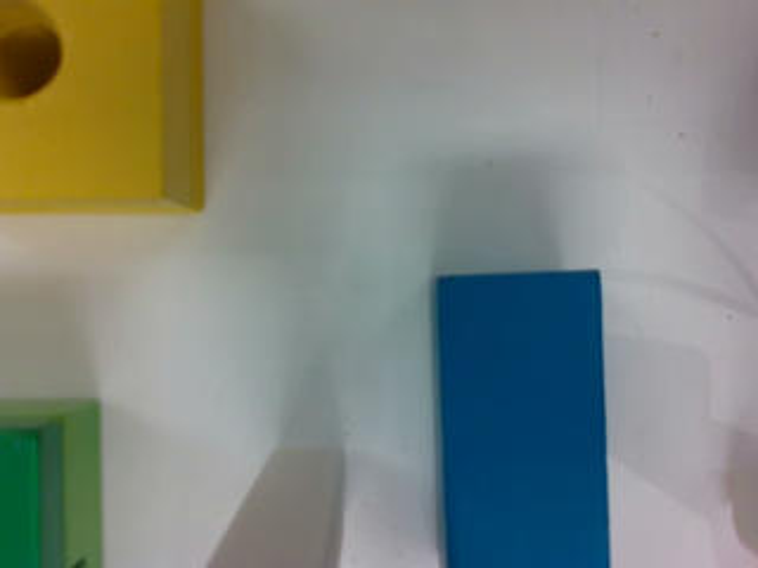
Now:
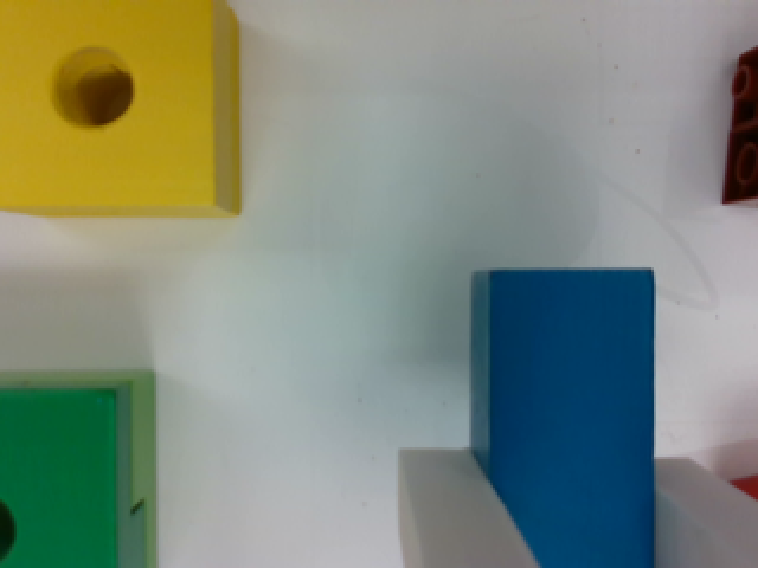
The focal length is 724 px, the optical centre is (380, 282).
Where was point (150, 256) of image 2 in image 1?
[93, 261]
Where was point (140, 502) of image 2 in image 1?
[80, 562]
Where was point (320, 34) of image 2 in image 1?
out of view
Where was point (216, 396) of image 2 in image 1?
[173, 429]
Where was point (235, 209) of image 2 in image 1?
[196, 204]
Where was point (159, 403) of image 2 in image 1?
[104, 438]
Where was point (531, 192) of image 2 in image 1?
[550, 185]
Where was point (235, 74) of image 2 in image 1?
[195, 41]
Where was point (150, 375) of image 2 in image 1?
[93, 404]
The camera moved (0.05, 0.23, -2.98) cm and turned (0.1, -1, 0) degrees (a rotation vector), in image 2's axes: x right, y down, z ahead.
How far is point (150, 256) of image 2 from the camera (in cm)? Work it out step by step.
Match in image 1: (93, 261)
Lens distortion: small
With the camera's turn undone = (93, 261) rotated by (-0.1, 1, 0) degrees = (108, 262)
Parallax in x = 108 - 150 = -42 px
Pixels from centre = 108 - 380 = -272 px
Depth = (focal length * move right - pixels from centre * move ahead) / parallax = (724 * 0.05 - (-272) * (-2.98)) / (-42) = (36.2 - 810.56) / (-42) = -774.36 / (-42) = 18.4 cm
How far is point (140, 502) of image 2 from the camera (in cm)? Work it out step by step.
Match in image 1: (80, 562)
Lens distortion: small
With the camera's turn undone = (80, 562) rotated by (-0.1, 1, 0) degrees = (95, 561)
Parallax in y = 561 - 502 = 59 px
Pixels from centre = 561 - 282 = 279 px
Depth = (focal length * move down - pixels from centre * move ahead) / parallax = (724 * 0.23 - 279 * (-2.98)) / 59 = (166.52 - (-831.42)) / 59 = 997.94 / 59 = 16.9 cm
